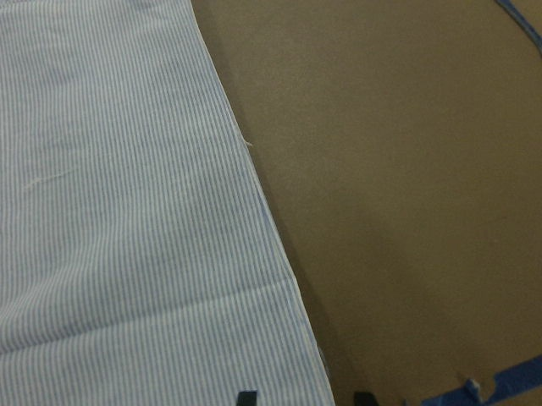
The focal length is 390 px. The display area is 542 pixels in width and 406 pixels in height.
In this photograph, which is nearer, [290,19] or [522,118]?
[522,118]

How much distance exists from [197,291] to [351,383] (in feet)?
0.262

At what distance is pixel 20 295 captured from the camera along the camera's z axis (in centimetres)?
19.0

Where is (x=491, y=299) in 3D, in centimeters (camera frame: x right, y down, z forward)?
(9.8, 4.4, 17.5)

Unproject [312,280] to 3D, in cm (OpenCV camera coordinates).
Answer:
(1.9, 3.7, 18.5)

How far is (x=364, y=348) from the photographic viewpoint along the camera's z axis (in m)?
0.171

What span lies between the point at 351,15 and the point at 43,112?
0.201 m

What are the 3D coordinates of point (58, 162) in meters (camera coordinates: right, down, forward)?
(-0.120, -0.022, 0.221)

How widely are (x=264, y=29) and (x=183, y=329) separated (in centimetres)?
18.9

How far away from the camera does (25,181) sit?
21.7 centimetres

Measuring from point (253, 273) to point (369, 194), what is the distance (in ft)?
0.234

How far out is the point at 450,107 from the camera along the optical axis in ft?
0.714

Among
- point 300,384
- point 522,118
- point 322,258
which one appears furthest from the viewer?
point 522,118

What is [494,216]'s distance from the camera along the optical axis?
191 mm

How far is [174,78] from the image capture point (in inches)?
9.50

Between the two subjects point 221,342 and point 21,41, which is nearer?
point 221,342

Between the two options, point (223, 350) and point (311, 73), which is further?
point (311, 73)

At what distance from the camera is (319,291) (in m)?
0.183

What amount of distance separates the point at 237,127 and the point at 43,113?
120 millimetres

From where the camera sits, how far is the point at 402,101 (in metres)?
0.222

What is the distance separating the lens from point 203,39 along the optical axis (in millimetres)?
254

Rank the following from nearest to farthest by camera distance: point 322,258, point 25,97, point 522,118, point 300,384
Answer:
point 300,384, point 322,258, point 522,118, point 25,97

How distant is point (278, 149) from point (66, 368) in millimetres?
147
